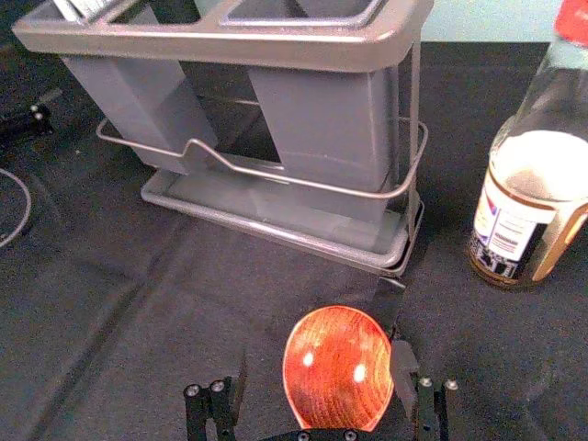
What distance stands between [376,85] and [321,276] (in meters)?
0.14

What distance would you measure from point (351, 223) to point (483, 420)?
138 mm

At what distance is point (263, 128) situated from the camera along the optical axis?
0.37m

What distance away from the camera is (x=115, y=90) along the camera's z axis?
23.1 cm

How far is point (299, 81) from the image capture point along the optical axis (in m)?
0.15

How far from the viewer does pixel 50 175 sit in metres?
0.41

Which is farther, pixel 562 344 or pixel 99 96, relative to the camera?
pixel 99 96

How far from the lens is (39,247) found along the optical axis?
0.34 m

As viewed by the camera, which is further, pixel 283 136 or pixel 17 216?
pixel 17 216

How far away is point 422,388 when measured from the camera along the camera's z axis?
132mm

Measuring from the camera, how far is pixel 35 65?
2.040 ft

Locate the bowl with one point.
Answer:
(338, 367)

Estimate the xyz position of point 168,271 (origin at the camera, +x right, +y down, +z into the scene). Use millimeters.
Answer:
(-100, 40, 289)

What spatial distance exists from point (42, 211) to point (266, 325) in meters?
0.28

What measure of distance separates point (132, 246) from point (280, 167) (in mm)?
146

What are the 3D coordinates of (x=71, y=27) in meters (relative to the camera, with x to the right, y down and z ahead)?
(-0.118, -0.104, 0.191)

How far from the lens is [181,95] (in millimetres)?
251

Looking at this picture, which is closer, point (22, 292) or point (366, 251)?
point (366, 251)
